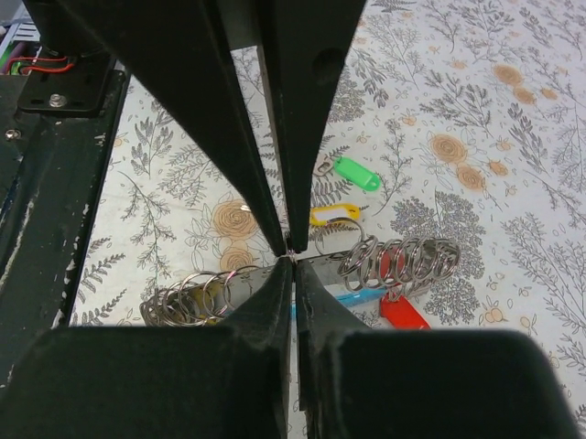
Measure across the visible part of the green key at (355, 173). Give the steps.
True size ≈ 4.8 cm
Endpoints: (335, 161), (378, 187)
Size in the image = √((378 - 335)² + (187 - 161)²) = 50 px
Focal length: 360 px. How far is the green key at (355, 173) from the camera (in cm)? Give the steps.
Distance from the camera = focal length × true size / size in the image = 360 × 4.8 / 50 = 34.6 cm
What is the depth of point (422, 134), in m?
0.384
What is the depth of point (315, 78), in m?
0.082
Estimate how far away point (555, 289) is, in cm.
30.6
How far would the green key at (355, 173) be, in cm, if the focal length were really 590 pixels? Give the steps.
Distance from the camera = focal length × true size / size in the image = 590 × 4.8 / 50 = 56.6 cm
